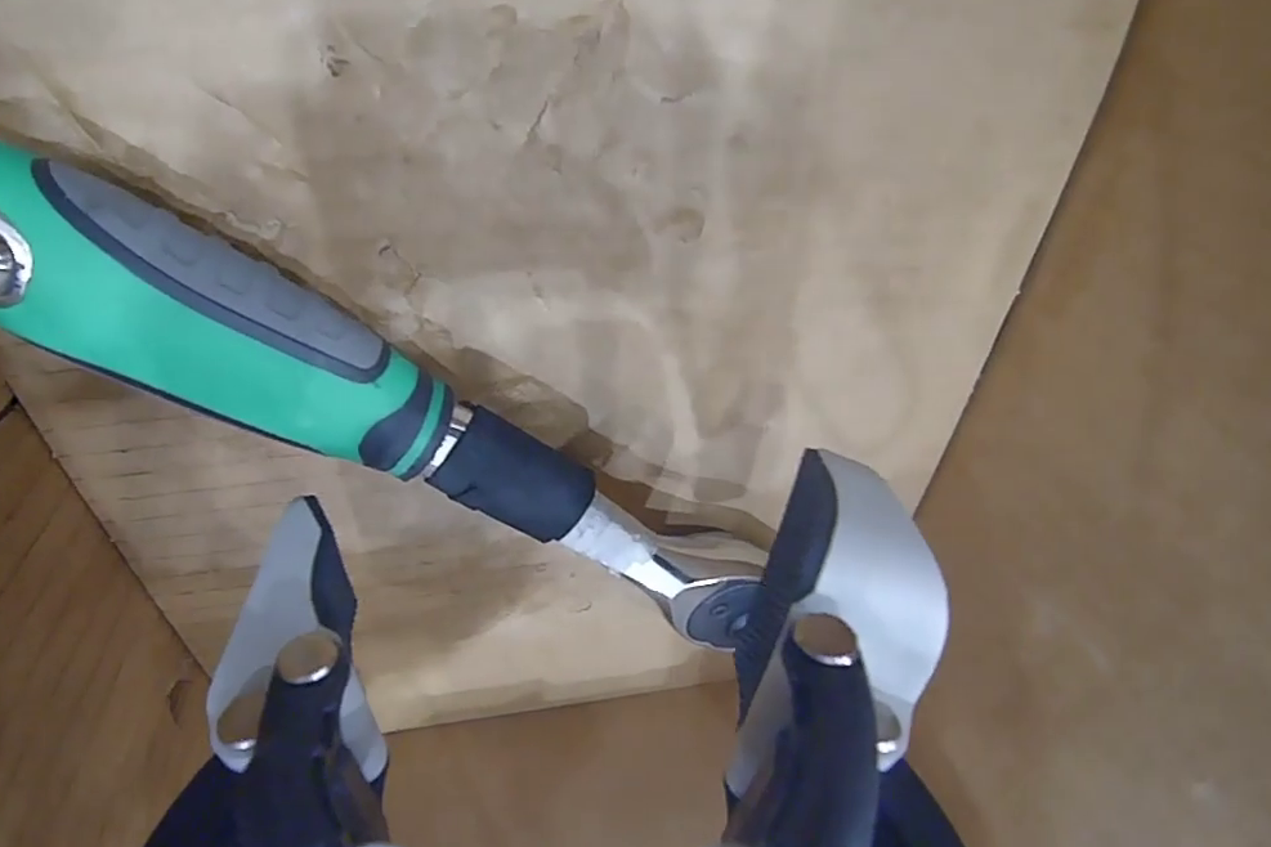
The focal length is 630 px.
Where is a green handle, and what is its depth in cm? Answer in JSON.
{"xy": [101, 277], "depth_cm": 9.1}
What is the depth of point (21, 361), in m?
0.118
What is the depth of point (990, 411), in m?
0.161
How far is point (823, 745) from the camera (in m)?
0.068
